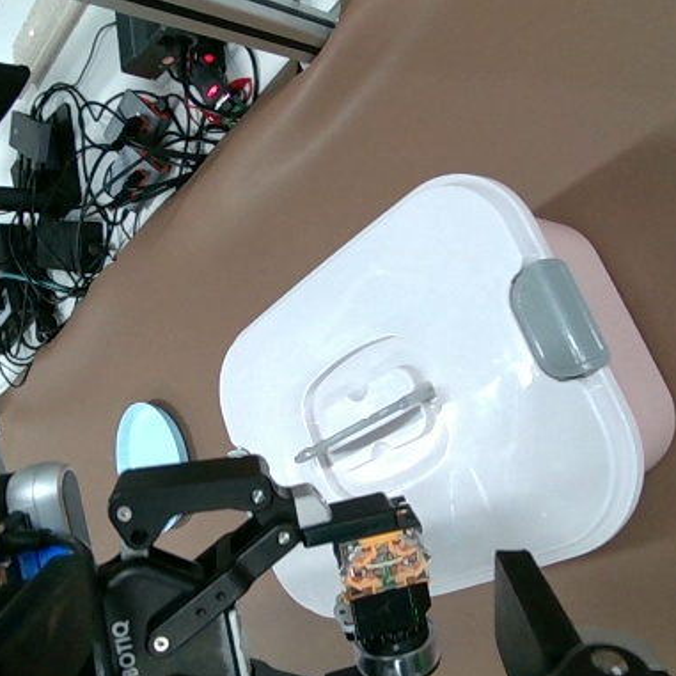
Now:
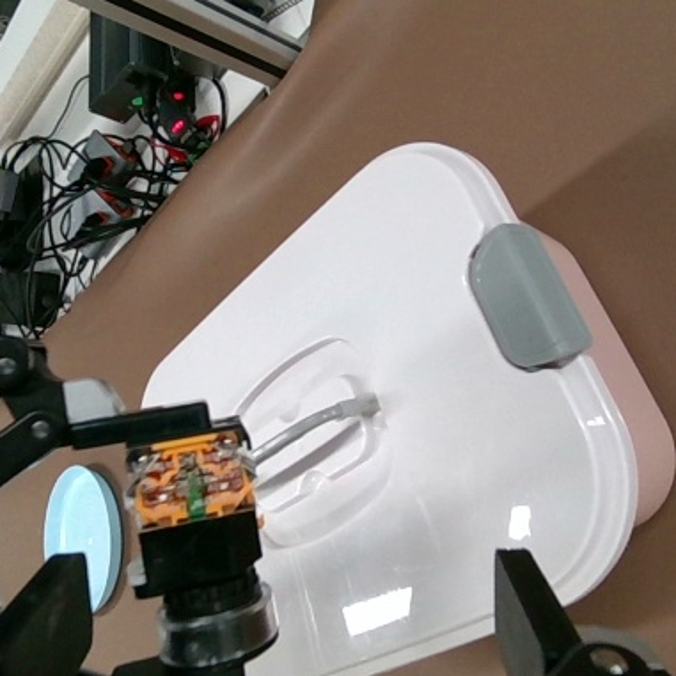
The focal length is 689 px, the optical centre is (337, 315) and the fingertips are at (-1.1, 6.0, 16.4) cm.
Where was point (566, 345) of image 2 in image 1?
[590, 364]
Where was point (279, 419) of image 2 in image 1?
[348, 397]
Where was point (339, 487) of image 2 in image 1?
[403, 454]
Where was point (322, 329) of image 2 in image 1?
[382, 327]
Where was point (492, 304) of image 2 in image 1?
[529, 324]
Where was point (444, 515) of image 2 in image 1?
[492, 483]
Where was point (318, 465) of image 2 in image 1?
[385, 438]
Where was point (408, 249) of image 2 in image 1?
[457, 269]
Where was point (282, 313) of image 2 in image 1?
[346, 309]
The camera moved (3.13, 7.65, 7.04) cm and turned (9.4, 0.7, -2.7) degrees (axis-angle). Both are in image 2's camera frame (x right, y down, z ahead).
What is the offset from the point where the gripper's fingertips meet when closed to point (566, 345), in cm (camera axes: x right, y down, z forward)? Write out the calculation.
Match in image 1: (590, 364)
Lens distortion: small
With the camera's turn undone = (590, 364) rotated by (-9.4, -0.7, 2.7) degrees = (582, 492)
Disparity in y = 492 - 345 = 147 px
Pixels from centre = 492 - 315 = 177 px
Depth = (focal length · move down - pixels from centre · move ahead) / disparity = (689 · 7.65 - 177 · 7.04) / 147 = (5270.85 - 1246.08) / 147 = 4024.77 / 147 = 27.4 cm
Right of the camera = (x - centre x) · depth / focal length = (566 - 337) · 27.4 / 689 = 9.1 cm
Down from the camera = (y - centre y) · depth / focal length = (345 - 315) · 27.4 / 689 = 1.2 cm
From the fingertips = (right, down, depth) - fingertips = (9.1, 1.2, 27.4) - (-1.1, 6.0, 16.4) = (10.2, -4.8, 11.0) cm
Would closing now pinch that exact spot? no
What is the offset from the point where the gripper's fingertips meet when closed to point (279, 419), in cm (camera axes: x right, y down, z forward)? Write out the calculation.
Match in image 1: (348, 397)
Lens distortion: small
With the camera's turn undone = (348, 397) rotated by (-9.4, -0.7, 2.7) degrees = (333, 515)
Disparity in y = 515 - 419 = 96 px
Pixels from centre = 515 - 315 = 200 px
Depth = (focal length · move down - pixels from centre · move ahead) / disparity = (689 · 7.65 - 200 · 7.04) / 96 = (5270.85 - 1408) / 96 = 3862.85 / 96 = 40.2 cm
Right of the camera = (x - centre x) · depth / focal length = (279 - 337) · 40.2 / 689 = -3.4 cm
Down from the camera = (y - centre y) · depth / focal length = (419 - 315) · 40.2 / 689 = 6.1 cm
From the fingertips = (right, down, depth) - fingertips = (-3.4, 6.1, 40.2) - (-1.1, 6.0, 16.4) = (-2.3, 0.1, 23.8) cm
Would closing now pinch that exact spot? no
